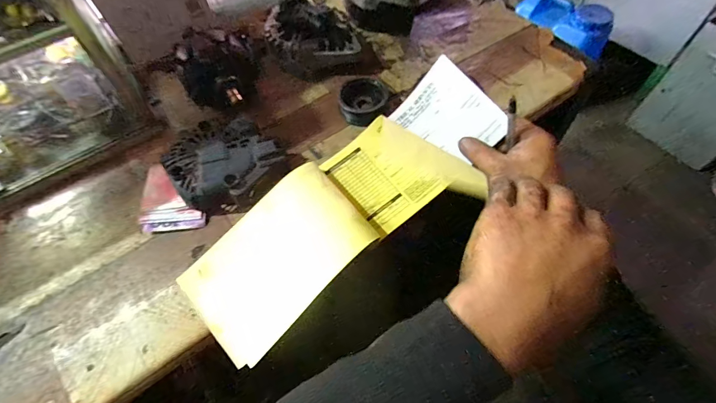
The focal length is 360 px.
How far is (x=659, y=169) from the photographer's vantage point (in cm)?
136.1

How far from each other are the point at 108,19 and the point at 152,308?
37.8 cm

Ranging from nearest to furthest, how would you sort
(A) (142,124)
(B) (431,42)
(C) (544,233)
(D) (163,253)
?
(C) (544,233)
(D) (163,253)
(A) (142,124)
(B) (431,42)

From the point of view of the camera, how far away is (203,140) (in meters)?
0.401

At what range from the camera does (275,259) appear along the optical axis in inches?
13.97

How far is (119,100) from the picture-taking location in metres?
0.470

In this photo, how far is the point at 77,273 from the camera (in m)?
0.373

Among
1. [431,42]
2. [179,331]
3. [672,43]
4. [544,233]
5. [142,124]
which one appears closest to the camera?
[544,233]

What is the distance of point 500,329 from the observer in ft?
0.708

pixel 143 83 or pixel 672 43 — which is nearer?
pixel 143 83

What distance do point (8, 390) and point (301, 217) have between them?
0.297 m

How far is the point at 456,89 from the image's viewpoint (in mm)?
394

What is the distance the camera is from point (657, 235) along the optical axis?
1.393 metres

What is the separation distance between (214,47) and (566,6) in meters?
1.324

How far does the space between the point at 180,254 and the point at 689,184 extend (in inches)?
67.18

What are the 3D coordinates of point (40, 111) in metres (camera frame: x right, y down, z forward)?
(-0.403, -0.114, 0.455)

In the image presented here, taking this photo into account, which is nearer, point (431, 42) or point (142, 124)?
point (142, 124)

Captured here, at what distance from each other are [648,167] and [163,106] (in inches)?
64.63

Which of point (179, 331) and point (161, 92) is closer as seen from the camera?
point (179, 331)

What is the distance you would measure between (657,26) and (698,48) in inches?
6.52

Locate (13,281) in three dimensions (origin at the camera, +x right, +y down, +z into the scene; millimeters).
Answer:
(-357, 83, 371)

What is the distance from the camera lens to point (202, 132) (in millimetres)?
410

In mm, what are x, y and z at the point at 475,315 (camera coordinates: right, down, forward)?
(72, 70, 220)
